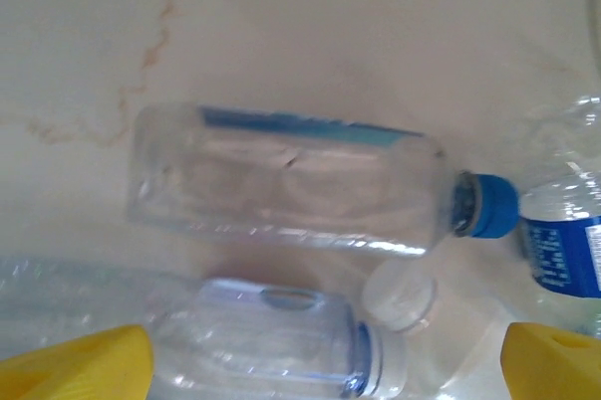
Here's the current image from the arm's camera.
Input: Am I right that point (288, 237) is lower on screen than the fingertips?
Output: no
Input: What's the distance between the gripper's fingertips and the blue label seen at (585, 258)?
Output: ~14.4 centimetres
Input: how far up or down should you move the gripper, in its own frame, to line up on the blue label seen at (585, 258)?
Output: down by 2.8 centimetres
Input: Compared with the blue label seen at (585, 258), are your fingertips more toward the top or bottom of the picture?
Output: bottom
